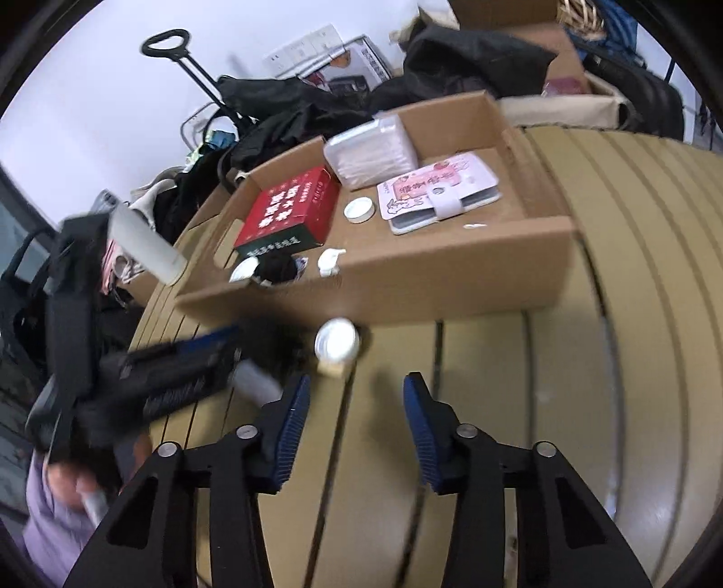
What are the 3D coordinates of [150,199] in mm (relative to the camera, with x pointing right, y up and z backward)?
(-526, 272, -526)

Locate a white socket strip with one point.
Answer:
(307, 45)

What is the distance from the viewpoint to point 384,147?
0.24 meters

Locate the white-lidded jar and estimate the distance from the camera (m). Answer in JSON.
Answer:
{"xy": [336, 339], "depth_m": 0.178}

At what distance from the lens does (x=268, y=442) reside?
0.250ft

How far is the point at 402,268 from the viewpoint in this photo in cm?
13.5

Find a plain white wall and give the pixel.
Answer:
(91, 68)

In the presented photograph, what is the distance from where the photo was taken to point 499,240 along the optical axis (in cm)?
10.7

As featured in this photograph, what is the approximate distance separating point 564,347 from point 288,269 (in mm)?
225

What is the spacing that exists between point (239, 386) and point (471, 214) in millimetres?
225

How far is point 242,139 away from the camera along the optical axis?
19.53 inches

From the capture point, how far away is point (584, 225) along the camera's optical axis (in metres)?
0.16

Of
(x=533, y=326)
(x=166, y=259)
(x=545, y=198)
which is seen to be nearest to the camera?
(x=545, y=198)

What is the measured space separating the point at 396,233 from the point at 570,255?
0.15m

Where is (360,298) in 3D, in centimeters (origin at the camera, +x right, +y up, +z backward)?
(0.2, 0.5, -16.4)

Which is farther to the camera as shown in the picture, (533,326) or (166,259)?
(166,259)

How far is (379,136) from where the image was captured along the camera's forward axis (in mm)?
228

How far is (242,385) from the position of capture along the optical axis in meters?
0.18

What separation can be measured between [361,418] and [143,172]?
1.51 meters

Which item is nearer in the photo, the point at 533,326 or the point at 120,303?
the point at 533,326
